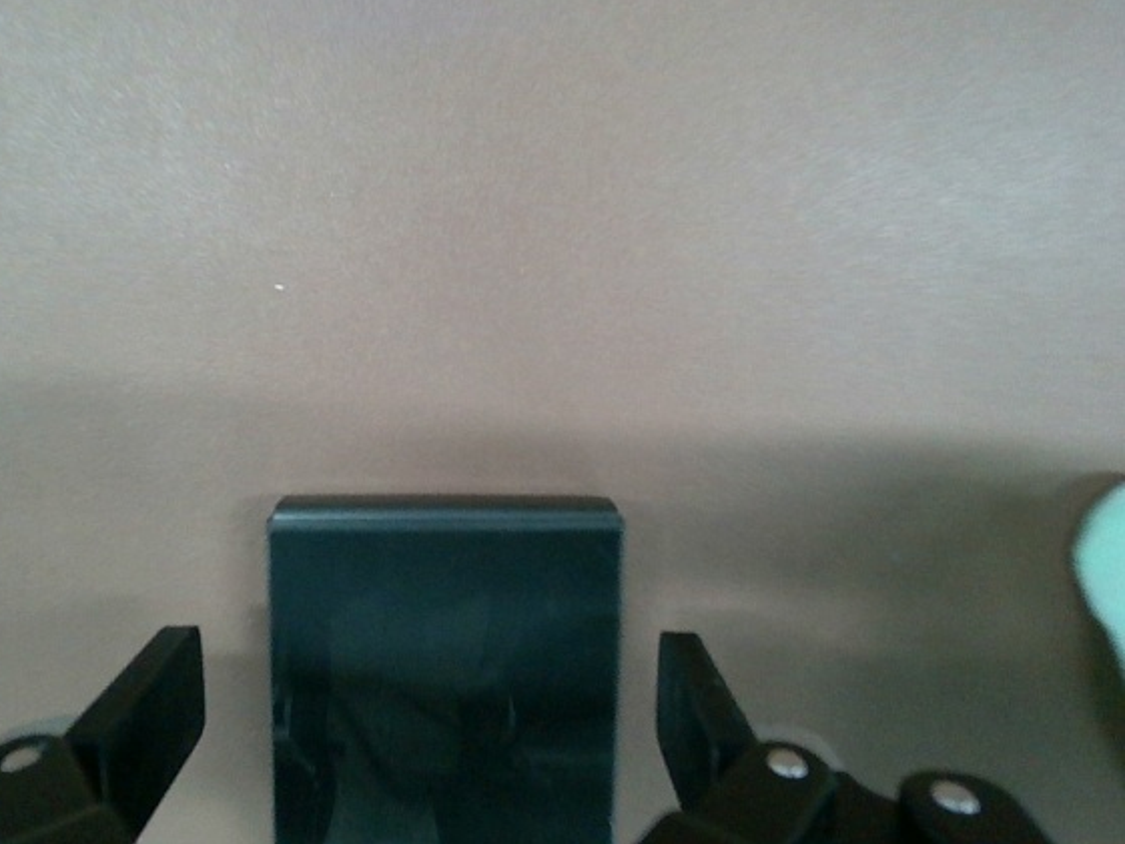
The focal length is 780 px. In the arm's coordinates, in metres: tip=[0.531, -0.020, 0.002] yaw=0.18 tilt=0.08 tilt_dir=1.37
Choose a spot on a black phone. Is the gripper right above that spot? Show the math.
Black phone: at (444, 658)
Going straight down, the gripper lands at: (437, 650)
Offset right in the picture ≈ 0.002 m
Offset up in the picture ≈ 0.000 m
Picture right, in the arm's axes = (cos(yaw), sin(yaw)) = (cos(0.18), sin(0.18)) = (0.984, 0.179)
Picture up, in the arm's axes = (-sin(yaw), cos(yaw)) = (-0.179, 0.984)
Move = offset right × picture right + offset up × picture up = 0.002 × (0.984, 0.179) + 0.000 × (-0.179, 0.984) = (0.002, 0.000) m
New position = tip + move = (0.531, -0.020) + (0.002, 0.000) = (0.533, -0.020) m
Length of the move = √(0.002² + 0.000²) = 0.002 m
Lined up (within 0.02 m)? 0.002 < 0.02, so yes
